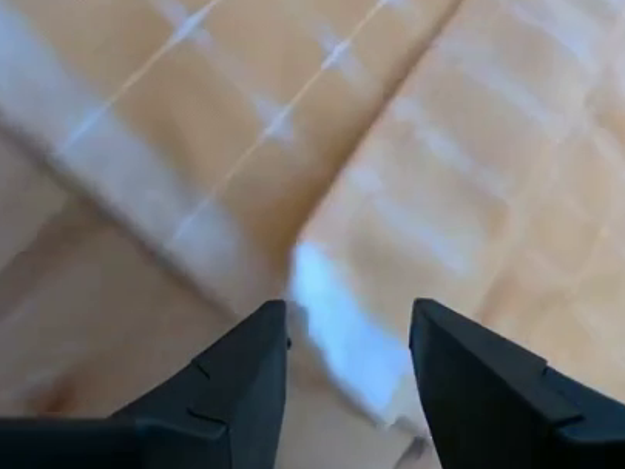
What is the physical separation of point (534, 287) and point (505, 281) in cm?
1.6

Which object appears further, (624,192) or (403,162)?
(624,192)

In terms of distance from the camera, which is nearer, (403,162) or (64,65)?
(64,65)

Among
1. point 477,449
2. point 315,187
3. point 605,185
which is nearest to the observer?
point 477,449

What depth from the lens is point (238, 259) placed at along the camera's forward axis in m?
0.141

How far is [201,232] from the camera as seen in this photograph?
5.35 inches

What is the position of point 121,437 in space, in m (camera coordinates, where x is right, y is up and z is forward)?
(-0.014, -0.014, 0.035)

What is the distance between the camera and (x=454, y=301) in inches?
7.12

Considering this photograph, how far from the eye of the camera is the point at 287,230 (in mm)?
148

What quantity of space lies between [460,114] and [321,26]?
2.35 inches

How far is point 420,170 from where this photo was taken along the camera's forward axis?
0.172 metres

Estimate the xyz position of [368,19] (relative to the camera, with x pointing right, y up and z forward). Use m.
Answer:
(0.017, 0.068, 0.159)

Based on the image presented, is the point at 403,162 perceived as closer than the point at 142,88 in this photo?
No

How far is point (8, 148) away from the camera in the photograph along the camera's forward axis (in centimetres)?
11.4

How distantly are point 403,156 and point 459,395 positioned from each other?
10.3 cm

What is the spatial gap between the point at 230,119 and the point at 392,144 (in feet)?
0.183

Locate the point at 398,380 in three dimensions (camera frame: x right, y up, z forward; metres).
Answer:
(0.028, -0.048, 0.166)

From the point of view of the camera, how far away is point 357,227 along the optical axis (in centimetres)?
16.0

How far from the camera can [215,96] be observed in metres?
0.137

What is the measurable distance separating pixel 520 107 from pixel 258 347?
0.156 meters

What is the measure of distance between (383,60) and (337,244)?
6.1cm

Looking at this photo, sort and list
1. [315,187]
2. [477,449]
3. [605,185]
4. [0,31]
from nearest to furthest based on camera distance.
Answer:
[477,449] < [0,31] < [315,187] < [605,185]

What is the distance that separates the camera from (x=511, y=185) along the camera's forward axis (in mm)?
191
